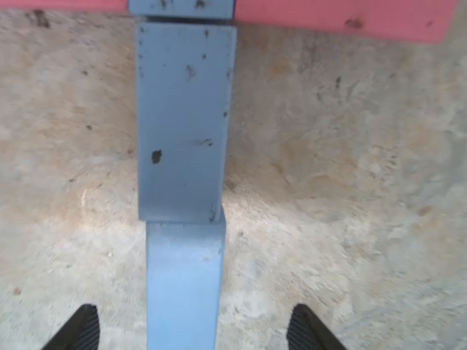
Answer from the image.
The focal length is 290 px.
How far apart are the jaw tips and the flat light blue block located at (182, 289) in inches? Answer: 0.7
